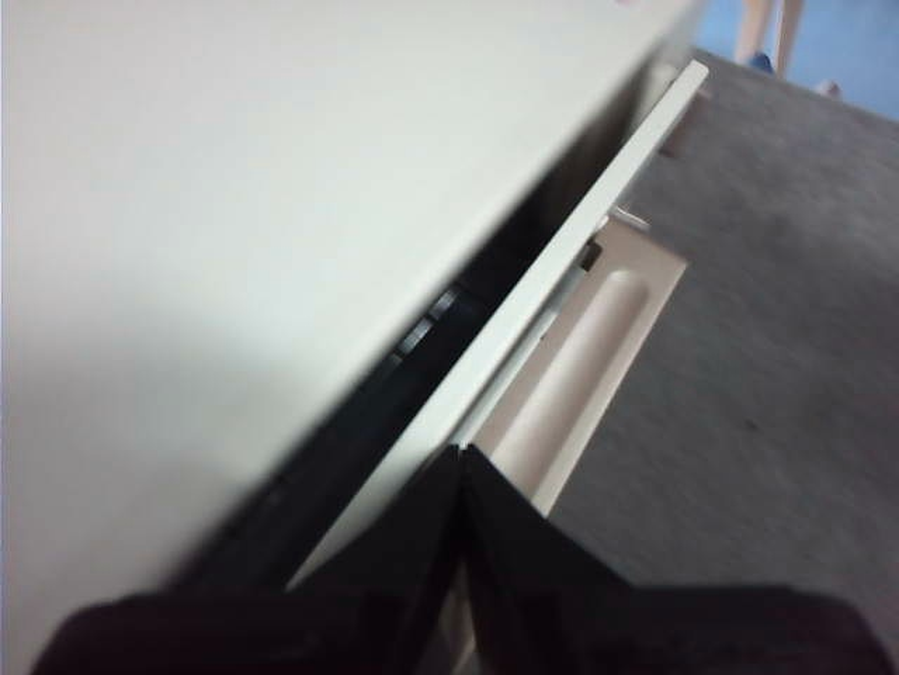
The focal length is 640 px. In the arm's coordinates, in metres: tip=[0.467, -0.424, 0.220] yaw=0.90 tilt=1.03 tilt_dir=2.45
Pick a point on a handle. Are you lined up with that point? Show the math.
Handle: at (589, 371)
Where the gripper would land if lowered straight down: below the image
Offset right in the image ≈ 0.031 m
Offset up in the image ≈ 0.036 m
Image right, in the arm's axes = (cos(yaw), sin(yaw)) = (cos(0.90), sin(0.90)) = (0.622, 0.783)
Image up, in the arm's axes = (-sin(yaw), cos(yaw)) = (-0.783, 0.622)
Move = offset right * image right + offset up * image up = 0.031 * (0.622, 0.783) + 0.036 * (-0.783, 0.622) = (-0.009, 0.047) m
Goal = tip + move = (0.467, -0.424) + (-0.009, 0.047) = (0.458, -0.377) m
Distance to move = sqrt((-0.009)^2 + 0.047^2) = 0.048 m
Lined up (within 0.02 m)? 0.048 >= 0.02, so no
